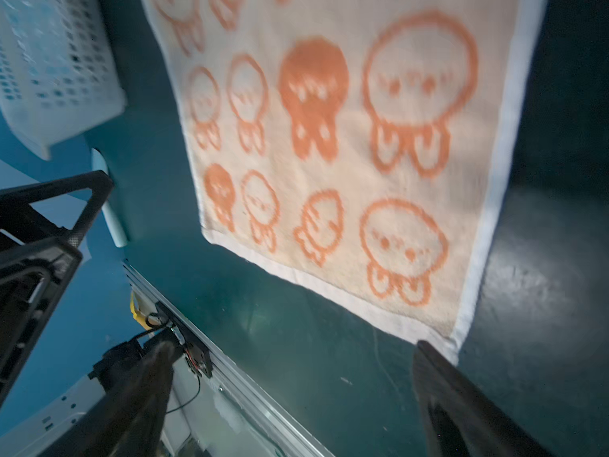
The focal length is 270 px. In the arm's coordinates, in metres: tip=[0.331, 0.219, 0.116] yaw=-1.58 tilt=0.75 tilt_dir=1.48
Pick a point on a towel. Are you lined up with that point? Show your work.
Towel: at (348, 92)
Going straight down, the gripper lands at: (392, 246)
Offset right in the picture ≈ -0.035 m
Offset up in the picture ≈ 0.079 m
Picture right, in the arm's axes = (cos(yaw), sin(yaw)) = (cos(-1.58), sin(-1.58)) = (-0.009, -1.000)
Picture up, in the arm's axes = (-sin(yaw), cos(yaw)) = (1.000, -0.009)
Move = offset right × picture right + offset up × picture up = -0.035 × (-0.009, -1.000) + 0.079 × (1.000, -0.009) = (0.079, 0.034) m
Goal = tip + move = (0.331, 0.219) + (0.079, 0.034) = (0.410, 0.253) m
Length of the move = √(0.079² + 0.034²) = 0.086 m
Lined up (within 0.02 m)? 0.086 ≥ 0.02, so no
